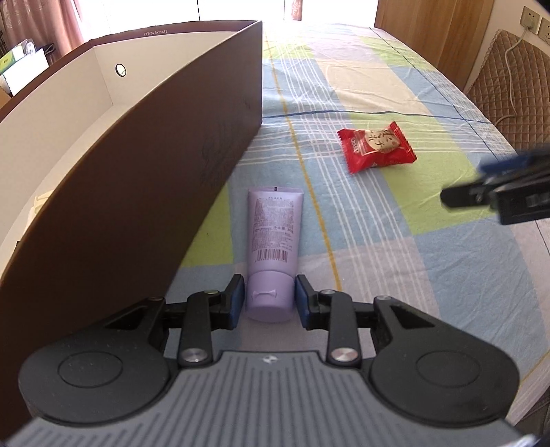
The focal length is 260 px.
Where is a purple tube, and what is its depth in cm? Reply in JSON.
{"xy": [274, 234], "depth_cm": 15.6}
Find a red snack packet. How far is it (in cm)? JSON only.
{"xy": [376, 146], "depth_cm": 21.9}
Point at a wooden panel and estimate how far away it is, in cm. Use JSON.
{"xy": [433, 31], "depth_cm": 54.0}
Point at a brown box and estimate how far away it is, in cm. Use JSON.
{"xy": [144, 179], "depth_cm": 11.3}
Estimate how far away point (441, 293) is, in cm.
16.3
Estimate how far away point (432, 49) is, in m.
0.604
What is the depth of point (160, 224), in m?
0.139
